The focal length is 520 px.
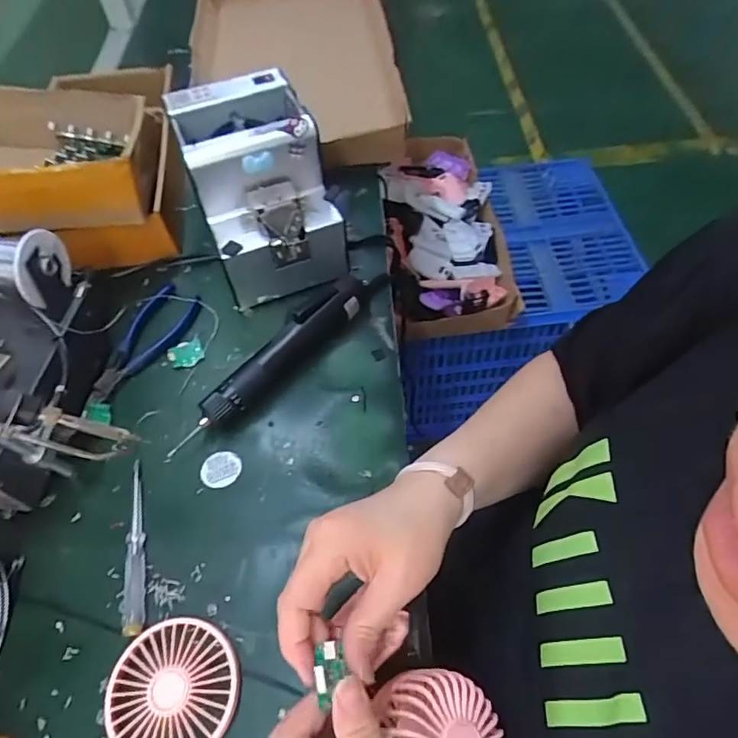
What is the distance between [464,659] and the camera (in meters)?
0.353

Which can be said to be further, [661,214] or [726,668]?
[661,214]

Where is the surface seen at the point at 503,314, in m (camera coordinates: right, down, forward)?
(0.232, -0.095, 0.902)

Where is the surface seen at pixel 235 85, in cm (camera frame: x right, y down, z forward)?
(-13.5, -28.6, 52.7)

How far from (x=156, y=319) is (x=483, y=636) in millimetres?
418

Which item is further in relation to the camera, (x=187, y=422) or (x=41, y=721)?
(x=187, y=422)

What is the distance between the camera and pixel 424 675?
1.064 ft

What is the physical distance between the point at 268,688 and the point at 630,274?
935 millimetres

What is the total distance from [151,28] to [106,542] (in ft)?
2.576

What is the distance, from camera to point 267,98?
527mm

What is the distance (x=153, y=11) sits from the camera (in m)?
0.802

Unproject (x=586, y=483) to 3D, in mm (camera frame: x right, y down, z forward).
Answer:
(122, 65, 293)

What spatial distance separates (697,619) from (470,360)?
82.3cm

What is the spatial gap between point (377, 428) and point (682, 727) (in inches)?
11.70

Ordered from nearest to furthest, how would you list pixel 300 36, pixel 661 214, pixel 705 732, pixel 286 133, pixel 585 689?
pixel 705 732, pixel 585 689, pixel 286 133, pixel 300 36, pixel 661 214

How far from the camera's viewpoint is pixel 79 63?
3.210 feet

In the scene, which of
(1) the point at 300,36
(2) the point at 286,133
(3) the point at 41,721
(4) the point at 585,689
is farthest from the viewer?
(1) the point at 300,36

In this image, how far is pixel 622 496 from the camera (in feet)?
0.888

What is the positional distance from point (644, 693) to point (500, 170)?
3.641 feet

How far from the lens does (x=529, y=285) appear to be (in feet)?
3.241

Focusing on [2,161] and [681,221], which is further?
[681,221]

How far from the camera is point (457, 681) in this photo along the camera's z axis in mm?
327

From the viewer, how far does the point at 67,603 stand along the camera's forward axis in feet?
1.306
